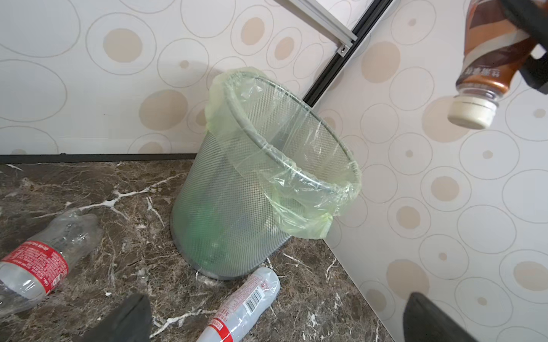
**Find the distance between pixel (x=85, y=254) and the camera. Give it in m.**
About 0.356 m from the camera.

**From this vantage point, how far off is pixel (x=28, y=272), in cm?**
Depth: 28.7 cm.

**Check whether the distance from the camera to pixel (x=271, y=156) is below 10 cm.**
No.

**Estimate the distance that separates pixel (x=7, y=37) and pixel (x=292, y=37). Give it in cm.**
The distance is about 50.3 cm.

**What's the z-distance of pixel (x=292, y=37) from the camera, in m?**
I'd estimate 0.610 m.

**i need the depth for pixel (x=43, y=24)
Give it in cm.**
About 34.5 cm.

